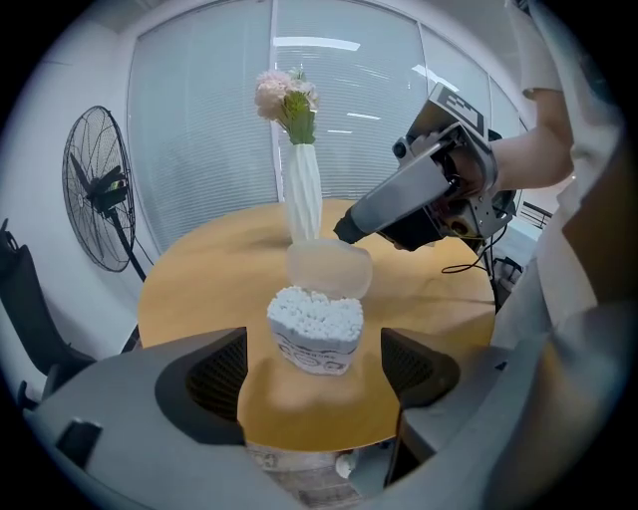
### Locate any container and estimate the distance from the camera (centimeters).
(316, 328), 9 cm

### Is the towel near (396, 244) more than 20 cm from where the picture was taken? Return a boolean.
Not in frame.

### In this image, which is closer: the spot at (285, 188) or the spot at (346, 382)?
spot at (346, 382)

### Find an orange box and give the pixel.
Not in the image.

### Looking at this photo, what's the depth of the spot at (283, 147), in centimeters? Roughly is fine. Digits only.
76

